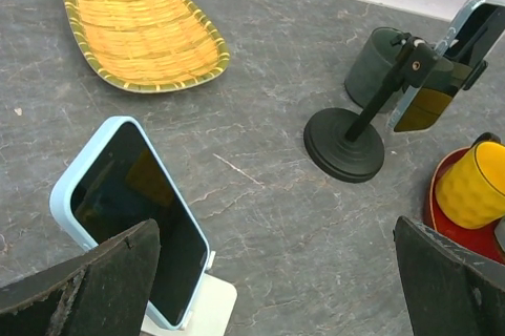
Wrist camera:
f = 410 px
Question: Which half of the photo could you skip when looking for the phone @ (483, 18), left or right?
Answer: left

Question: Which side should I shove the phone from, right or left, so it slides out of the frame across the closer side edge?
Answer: left

